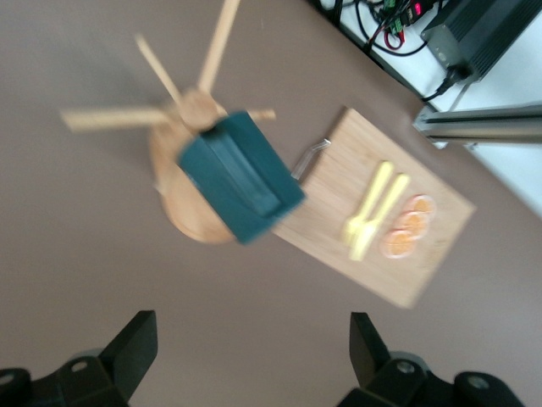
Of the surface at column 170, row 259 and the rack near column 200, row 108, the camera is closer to the rack near column 200, row 108.
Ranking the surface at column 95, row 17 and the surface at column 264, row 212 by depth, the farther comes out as the surface at column 95, row 17.
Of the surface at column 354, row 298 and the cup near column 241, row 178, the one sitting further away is the surface at column 354, row 298.
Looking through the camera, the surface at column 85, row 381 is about 9.7 centimeters away.
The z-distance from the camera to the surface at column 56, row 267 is 47.5 centimeters.
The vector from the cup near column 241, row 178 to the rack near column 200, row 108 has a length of 5.3 centimeters.
